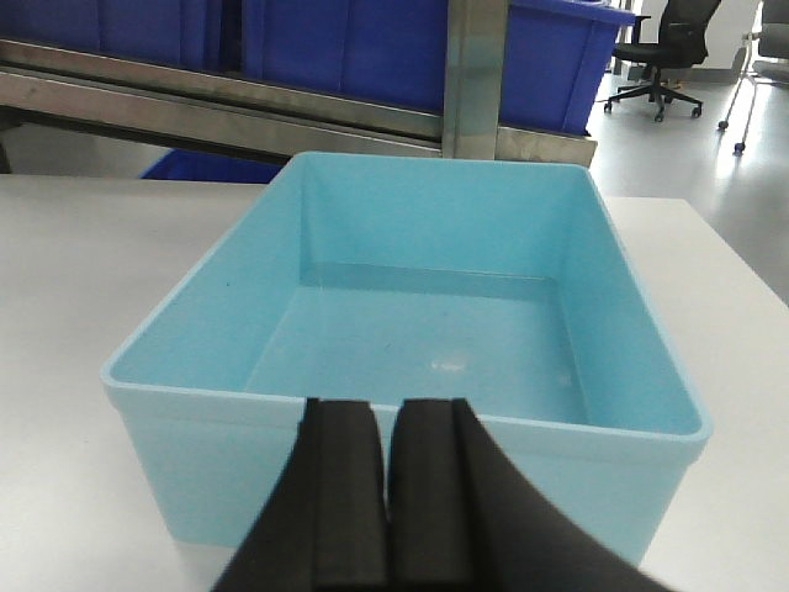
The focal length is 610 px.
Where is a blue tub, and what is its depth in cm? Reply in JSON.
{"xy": [419, 333], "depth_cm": 45.6}
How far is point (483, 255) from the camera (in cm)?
53.4
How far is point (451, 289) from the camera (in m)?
0.512
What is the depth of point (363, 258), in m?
0.549
